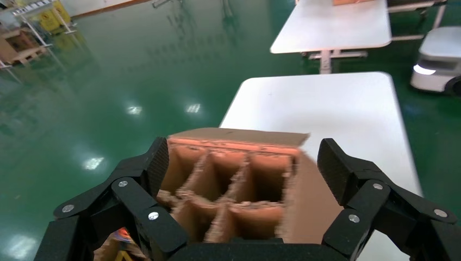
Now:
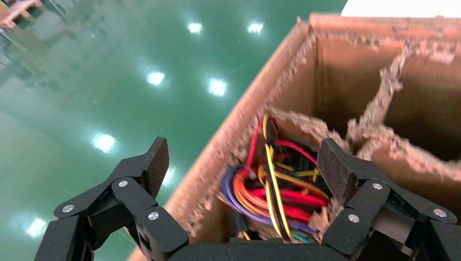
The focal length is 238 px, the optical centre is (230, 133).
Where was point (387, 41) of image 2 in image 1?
[201, 148]
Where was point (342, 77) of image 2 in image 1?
[193, 164]
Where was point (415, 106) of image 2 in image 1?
[228, 176]
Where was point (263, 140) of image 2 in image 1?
hidden
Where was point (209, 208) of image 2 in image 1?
[105, 243]
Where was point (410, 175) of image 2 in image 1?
[204, 211]
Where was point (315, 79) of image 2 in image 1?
[181, 166]
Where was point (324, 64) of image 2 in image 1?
[183, 158]
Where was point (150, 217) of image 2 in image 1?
on the gripper
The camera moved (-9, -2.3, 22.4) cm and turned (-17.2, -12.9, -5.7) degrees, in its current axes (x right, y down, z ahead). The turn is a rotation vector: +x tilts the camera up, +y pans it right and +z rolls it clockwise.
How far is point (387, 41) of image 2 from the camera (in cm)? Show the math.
In image 1: (201, 148)
Lens distortion: small
Corrected for the turn = (201, 148) rotated by (17.2, 12.9, 5.7) degrees = (257, 75)
Parallax in x = 257 − 387 = -130 px
Pixels from centre = 257 − 230 = 27 px
Depth = (focal length × move right − pixels from centre × move ahead) / parallax = (238 × (-9) − 27 × 22.4) / (-130) = (-2142 − 604.8) / (-130) = -2746.8 / (-130) = 21.1 cm
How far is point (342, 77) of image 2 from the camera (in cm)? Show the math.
In image 1: (193, 164)
Lens distortion: small
Corrected for the turn = (193, 164) rotated by (17.2, 12.9, 5.7) degrees = (248, 91)
Parallax in x = 248 − 342 = -94 px
Pixels from centre = 248 − 230 = 18 px
Depth = (focal length × move right − pixels from centre × move ahead) / parallax = (238 × (-9) − 18 × 22.4) / (-94) = (-2142 − 403.2) / (-94) = -2545.2 / (-94) = 27.1 cm
